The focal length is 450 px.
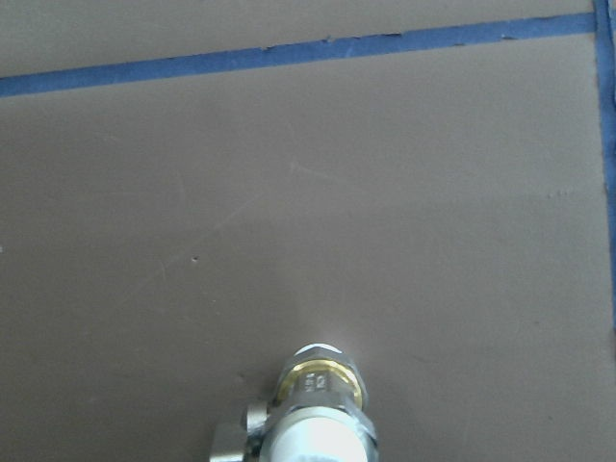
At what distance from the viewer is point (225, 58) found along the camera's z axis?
22.5 centimetres

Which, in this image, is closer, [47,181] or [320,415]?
[320,415]

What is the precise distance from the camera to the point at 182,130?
22.7 cm

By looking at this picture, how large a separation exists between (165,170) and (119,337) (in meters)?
0.090

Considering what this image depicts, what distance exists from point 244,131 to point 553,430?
0.727 feet

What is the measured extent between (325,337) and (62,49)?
7.83 inches

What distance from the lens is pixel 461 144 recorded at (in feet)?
0.737

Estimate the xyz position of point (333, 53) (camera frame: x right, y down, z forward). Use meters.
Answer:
(0.012, -0.090, 0.224)

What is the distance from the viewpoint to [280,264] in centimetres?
22.9

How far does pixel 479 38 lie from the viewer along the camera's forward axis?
22.2cm

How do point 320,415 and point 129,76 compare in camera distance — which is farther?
point 129,76

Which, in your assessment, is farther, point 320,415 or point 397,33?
point 397,33

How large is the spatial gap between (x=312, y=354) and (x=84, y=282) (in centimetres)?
12.4

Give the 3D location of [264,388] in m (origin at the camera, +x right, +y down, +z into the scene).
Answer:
(-0.023, 0.081, 0.233)

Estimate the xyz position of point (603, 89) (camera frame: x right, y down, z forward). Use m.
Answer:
(0.147, -0.072, 0.222)

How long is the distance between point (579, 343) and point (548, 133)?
0.355ft

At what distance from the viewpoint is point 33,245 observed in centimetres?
23.2

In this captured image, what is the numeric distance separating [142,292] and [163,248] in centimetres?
2.5

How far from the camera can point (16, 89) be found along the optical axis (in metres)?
0.228

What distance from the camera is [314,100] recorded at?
0.225 metres

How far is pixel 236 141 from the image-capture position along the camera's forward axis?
22.7cm
